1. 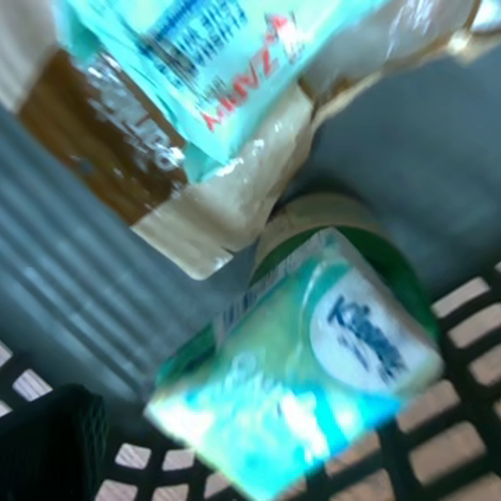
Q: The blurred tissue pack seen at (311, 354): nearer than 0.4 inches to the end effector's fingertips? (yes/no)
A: no
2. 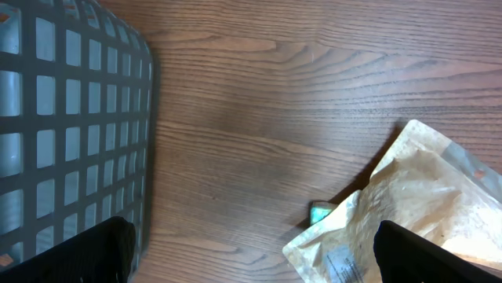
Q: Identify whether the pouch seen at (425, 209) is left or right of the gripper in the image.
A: right
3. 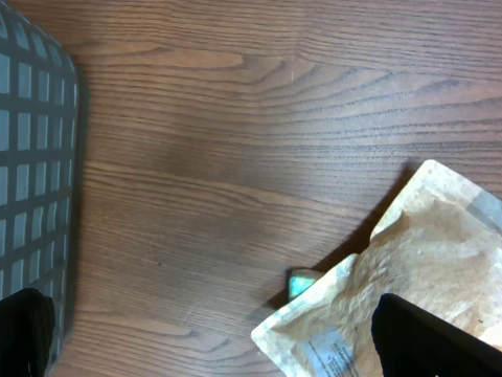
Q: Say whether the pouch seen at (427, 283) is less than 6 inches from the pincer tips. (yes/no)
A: no
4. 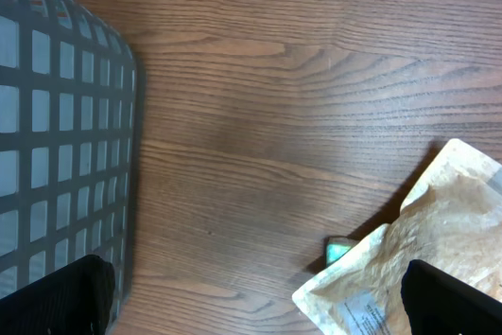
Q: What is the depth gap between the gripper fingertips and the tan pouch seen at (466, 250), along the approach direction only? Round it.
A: roughly 4 inches
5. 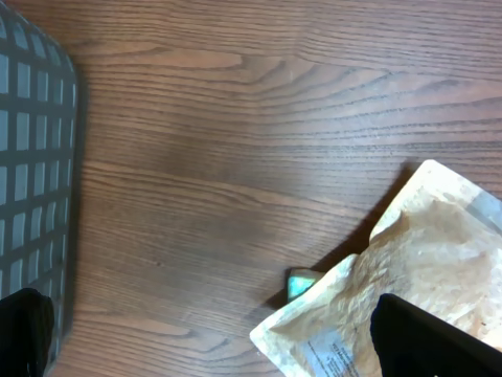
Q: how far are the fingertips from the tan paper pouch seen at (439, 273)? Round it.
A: roughly 8 inches
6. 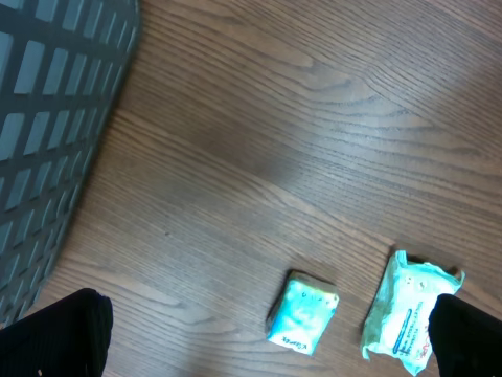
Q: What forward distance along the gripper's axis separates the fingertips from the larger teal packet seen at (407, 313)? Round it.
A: roughly 7 inches
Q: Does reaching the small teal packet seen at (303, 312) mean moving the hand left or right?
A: right
